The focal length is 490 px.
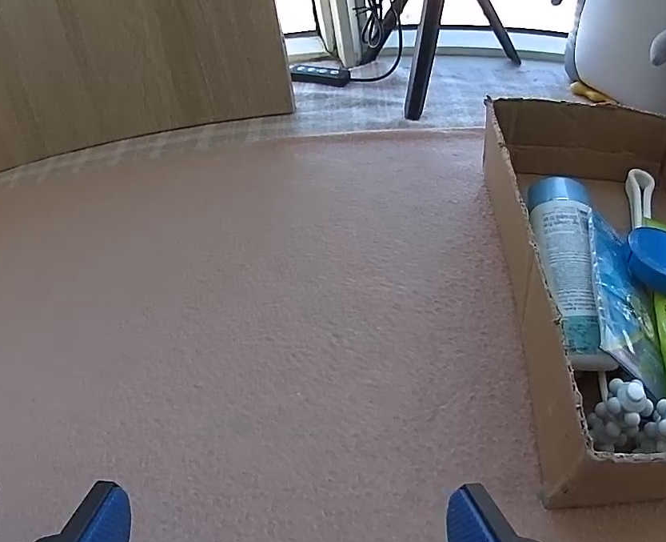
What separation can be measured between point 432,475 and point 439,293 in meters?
0.11

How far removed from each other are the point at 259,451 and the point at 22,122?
0.47 m

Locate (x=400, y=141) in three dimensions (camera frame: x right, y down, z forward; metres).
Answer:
(0.057, -0.109, 0.402)

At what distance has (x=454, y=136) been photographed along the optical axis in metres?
0.40

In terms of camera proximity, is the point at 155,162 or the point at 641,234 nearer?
the point at 641,234

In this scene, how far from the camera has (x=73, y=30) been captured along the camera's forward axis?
1.319ft

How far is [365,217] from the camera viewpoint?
1.112 feet

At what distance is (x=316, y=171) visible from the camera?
1.259ft

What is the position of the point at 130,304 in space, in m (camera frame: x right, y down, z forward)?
(-0.134, 0.020, 0.309)

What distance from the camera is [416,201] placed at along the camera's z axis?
1.137ft

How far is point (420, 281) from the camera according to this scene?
295mm

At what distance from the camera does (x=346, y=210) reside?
0.35m

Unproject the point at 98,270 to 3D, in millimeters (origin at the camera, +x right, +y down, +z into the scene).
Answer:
(-172, -5, 338)

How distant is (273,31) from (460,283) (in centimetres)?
28.3

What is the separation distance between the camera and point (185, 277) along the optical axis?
12.59 inches

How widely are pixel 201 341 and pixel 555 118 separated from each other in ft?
0.94

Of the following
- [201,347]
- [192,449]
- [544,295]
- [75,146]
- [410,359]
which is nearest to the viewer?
[544,295]

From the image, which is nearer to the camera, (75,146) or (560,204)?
(560,204)

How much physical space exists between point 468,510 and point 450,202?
0.885 feet

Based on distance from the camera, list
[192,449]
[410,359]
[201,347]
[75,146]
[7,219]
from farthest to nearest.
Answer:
[75,146]
[7,219]
[201,347]
[410,359]
[192,449]

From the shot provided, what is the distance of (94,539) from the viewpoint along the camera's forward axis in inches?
3.07

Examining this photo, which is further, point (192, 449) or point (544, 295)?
point (192, 449)

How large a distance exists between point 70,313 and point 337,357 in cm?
19.4
